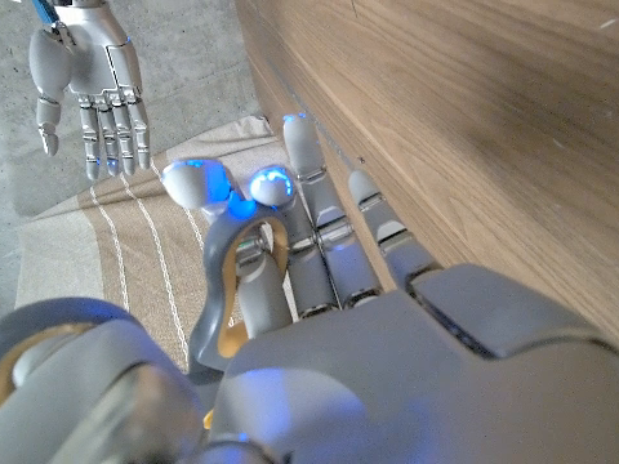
| camera range gap the surface at (243,133) over the surface at (285,75) | 33.0 cm. |
| the surface at (176,128) depth (from camera) | 88.1 cm. |
| far object the surface at (361,35) vs the surface at (115,80) | The surface at (115,80). |
| far object the surface at (565,138) vs the surface at (16,30) | The surface at (16,30). |
| the surface at (243,133) distance from the surface at (361,35) | 67.5 cm. |
